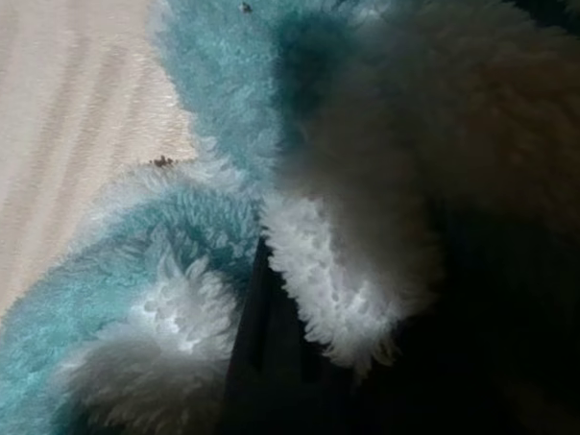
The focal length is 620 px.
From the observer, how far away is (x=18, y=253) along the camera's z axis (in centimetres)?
15.0

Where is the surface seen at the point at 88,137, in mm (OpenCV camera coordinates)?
(-46, -18, 141)

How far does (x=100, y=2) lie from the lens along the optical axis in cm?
13.4

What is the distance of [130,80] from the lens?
0.447ft

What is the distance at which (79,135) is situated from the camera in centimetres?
14.1

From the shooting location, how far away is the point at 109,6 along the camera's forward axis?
0.13 m

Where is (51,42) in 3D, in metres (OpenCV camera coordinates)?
(-0.054, -0.039, 0.138)

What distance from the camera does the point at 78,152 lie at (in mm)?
142

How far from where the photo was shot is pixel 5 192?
0.483 ft

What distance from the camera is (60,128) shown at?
14.2 centimetres
